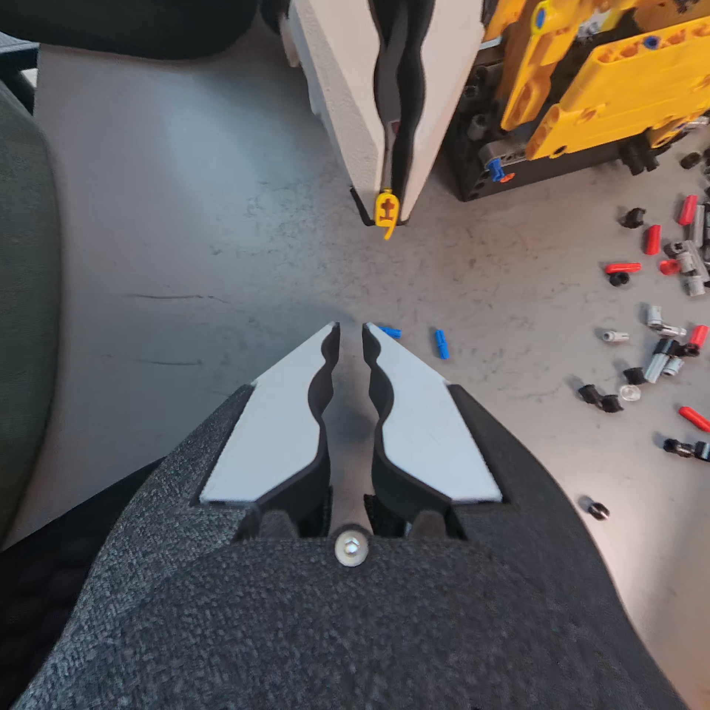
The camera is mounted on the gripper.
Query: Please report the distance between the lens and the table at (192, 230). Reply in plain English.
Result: The table at (192, 230) is at a depth of 0.172 m.
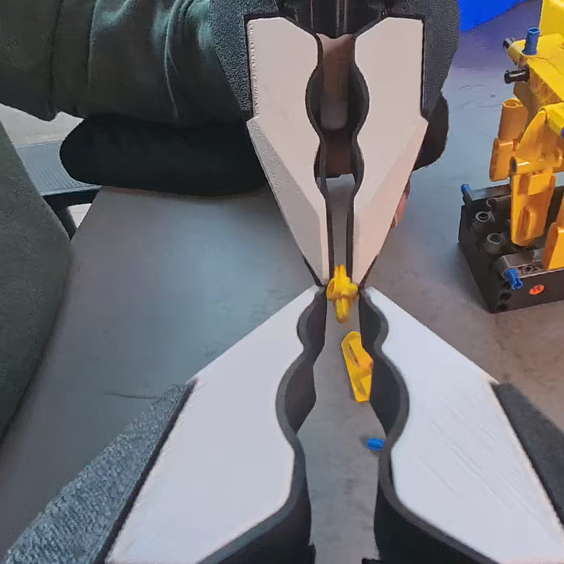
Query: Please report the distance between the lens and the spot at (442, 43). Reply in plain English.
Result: The spot at (442, 43) is at a depth of 0.175 m.
